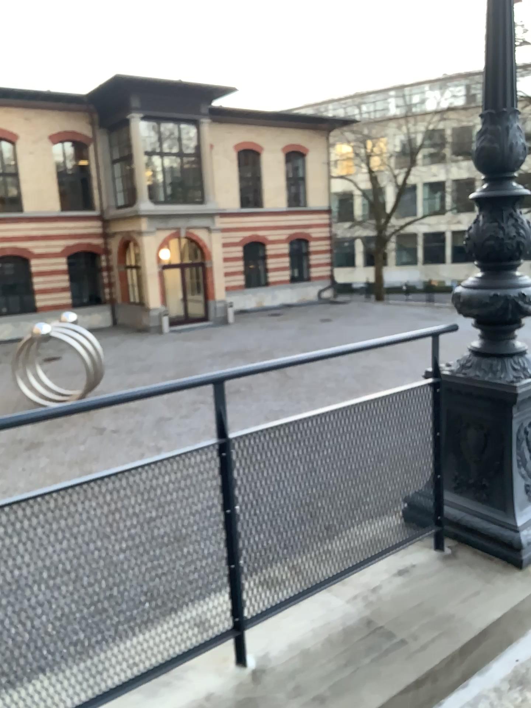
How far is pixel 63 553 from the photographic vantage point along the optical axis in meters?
1.62

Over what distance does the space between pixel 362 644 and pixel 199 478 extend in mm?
856

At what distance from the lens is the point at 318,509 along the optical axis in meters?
2.19

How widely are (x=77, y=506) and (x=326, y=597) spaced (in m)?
1.17

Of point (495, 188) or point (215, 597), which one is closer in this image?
point (215, 597)

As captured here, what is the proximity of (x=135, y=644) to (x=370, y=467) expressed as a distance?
106cm

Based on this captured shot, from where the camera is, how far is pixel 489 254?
2.56m

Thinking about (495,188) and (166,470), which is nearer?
(166,470)

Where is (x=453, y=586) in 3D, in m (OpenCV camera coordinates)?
(0.76, 0.96, 2.38)

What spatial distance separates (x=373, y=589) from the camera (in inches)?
93.7

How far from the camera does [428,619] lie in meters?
2.19

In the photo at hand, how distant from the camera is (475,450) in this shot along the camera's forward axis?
2.65 m

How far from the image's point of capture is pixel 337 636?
2119mm

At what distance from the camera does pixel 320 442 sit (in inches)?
85.1

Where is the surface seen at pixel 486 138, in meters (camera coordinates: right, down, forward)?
(0.93, -0.87, 2.48)

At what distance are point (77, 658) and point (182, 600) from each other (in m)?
0.34

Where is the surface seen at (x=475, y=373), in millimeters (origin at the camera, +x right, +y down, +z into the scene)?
(922, 118, 2598)

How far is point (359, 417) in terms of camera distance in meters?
2.27

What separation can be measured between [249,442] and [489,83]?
178cm

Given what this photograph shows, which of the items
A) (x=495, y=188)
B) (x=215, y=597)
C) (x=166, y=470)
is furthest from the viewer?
(x=495, y=188)

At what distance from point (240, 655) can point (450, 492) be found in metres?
1.25

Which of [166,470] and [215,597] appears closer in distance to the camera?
[166,470]

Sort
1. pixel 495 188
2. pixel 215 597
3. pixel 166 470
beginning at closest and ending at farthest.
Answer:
pixel 166 470
pixel 215 597
pixel 495 188
